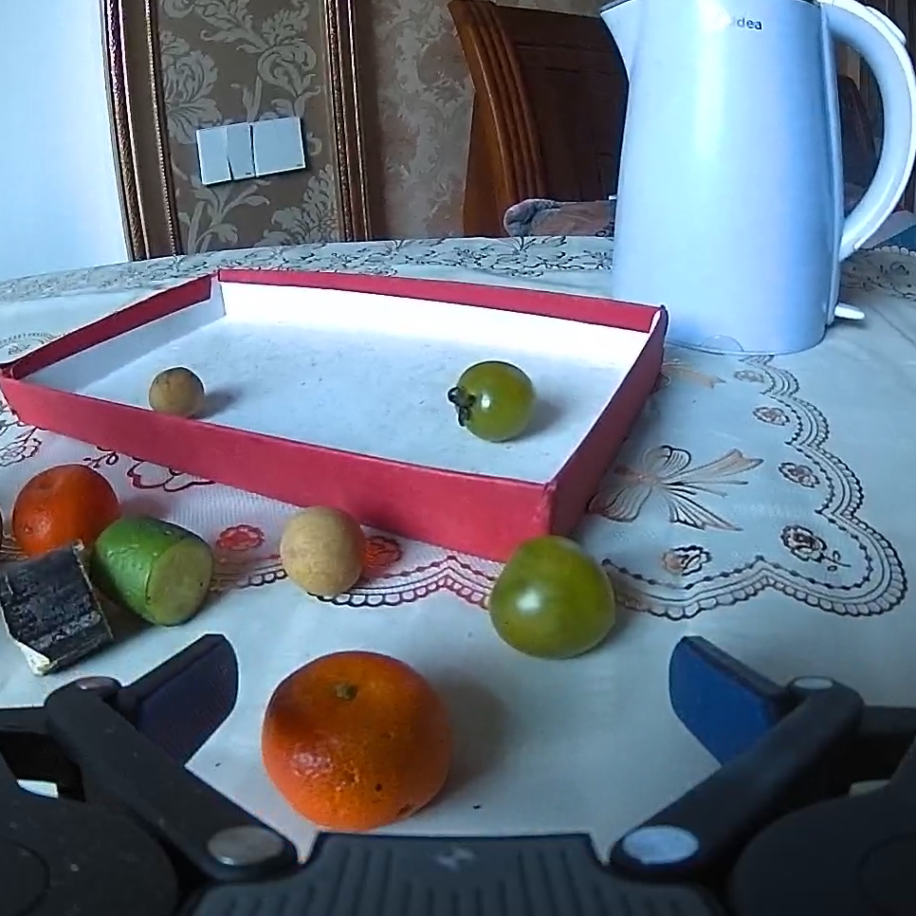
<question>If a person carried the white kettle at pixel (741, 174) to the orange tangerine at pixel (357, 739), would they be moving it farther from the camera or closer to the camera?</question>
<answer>Closer.</answer>
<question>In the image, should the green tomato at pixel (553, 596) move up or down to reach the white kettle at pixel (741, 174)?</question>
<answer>Up.</answer>
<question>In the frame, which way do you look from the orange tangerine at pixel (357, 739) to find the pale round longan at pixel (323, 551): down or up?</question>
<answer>Up.</answer>
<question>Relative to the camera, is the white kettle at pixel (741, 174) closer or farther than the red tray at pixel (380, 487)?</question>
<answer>Farther.</answer>
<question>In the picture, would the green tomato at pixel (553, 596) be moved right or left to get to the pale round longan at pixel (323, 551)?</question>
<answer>Left.</answer>
